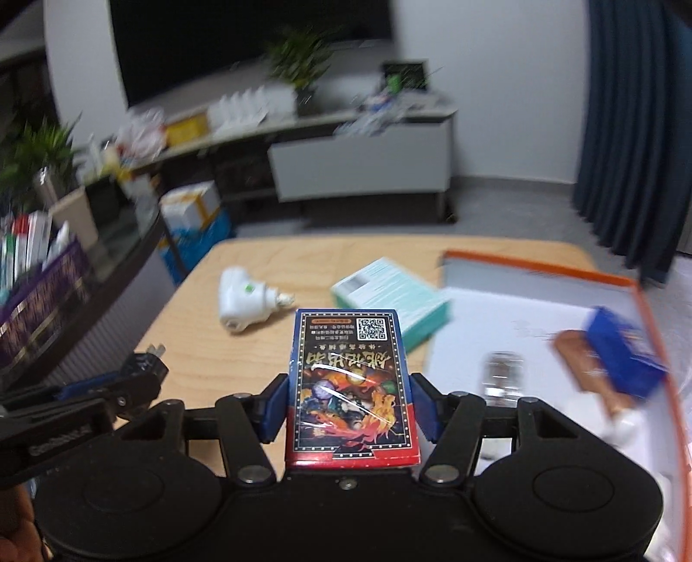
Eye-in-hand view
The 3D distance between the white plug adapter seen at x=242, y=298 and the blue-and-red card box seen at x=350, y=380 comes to 22.4 cm.
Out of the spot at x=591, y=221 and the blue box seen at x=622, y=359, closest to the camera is the blue box seen at x=622, y=359.
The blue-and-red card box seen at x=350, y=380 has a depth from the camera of 11.6 cm.
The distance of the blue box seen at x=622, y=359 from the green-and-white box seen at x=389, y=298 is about 22.4 cm.
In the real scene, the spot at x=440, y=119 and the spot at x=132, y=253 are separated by 103.8 cm, point to point.
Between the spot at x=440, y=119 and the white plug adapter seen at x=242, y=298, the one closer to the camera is the white plug adapter seen at x=242, y=298.
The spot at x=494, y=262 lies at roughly 31.3 cm from the camera.
